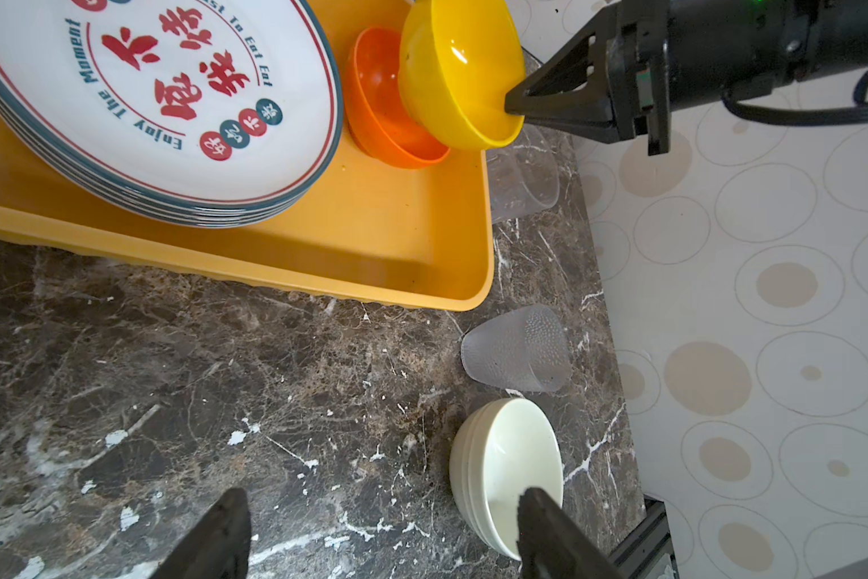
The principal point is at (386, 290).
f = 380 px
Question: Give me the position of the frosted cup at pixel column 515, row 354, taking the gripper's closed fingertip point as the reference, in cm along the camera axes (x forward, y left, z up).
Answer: 23.3, -11.3, 0.3

